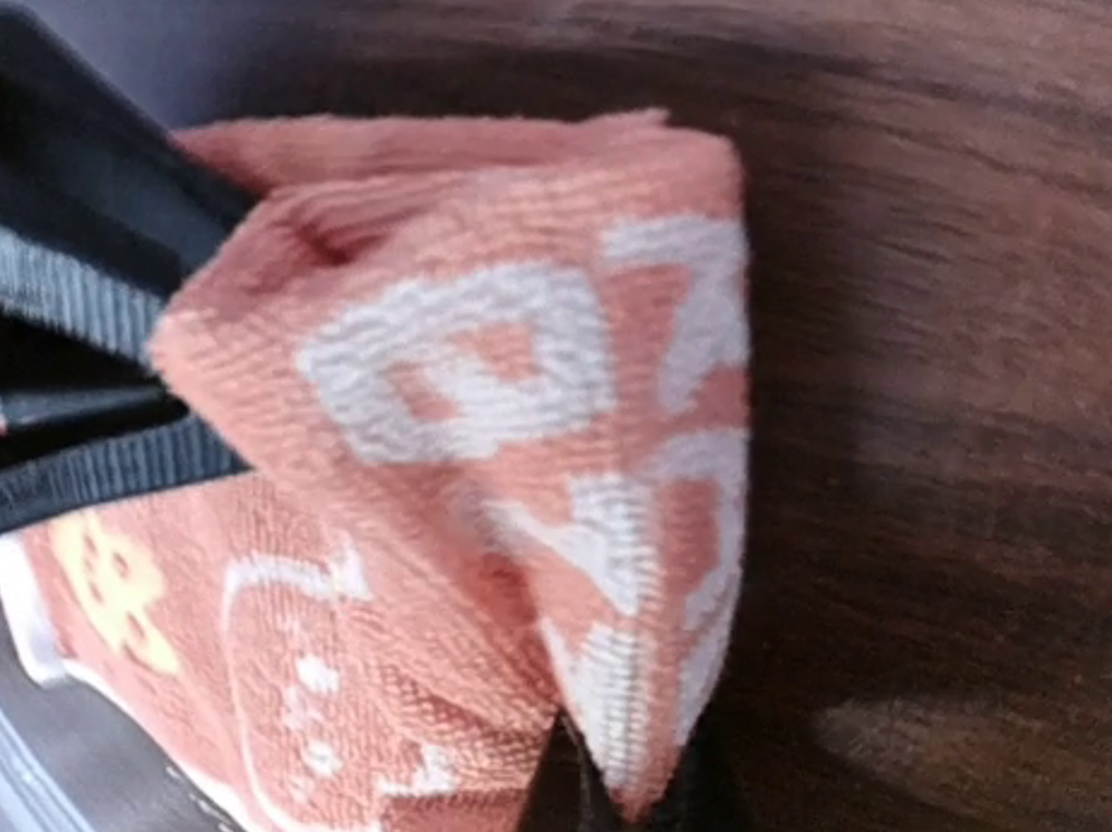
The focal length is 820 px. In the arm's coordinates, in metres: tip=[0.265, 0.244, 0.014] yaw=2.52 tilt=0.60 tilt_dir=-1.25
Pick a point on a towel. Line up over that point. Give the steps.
Towel: pixel (468, 337)
Spot straight below the gripper: (654, 714)
Gap right in the picture ≈ 0.002 m
Gap up in the picture ≈ 0.054 m
Picture right, in the arm's axes = (cos(yaw), sin(yaw)) = (cos(2.52), sin(2.52)) = (-0.813, 0.582)
Picture up, in the arm's axes = (-sin(yaw), cos(yaw)) = (-0.582, -0.813)
Move = gap right × picture right + gap up × picture up = 0.002 × (-0.813, 0.582) + 0.054 × (-0.582, -0.813) = (-0.033, -0.043) m
Goal = tip + move = (0.265, 0.244) + (-0.033, -0.043) = (0.232, 0.201) m
Distance to move = √((-0.033)² + (-0.043)²) = 0.054 m
Lined up before the move (within 0.02 m)? 0.054 ≥ 0.02, so no
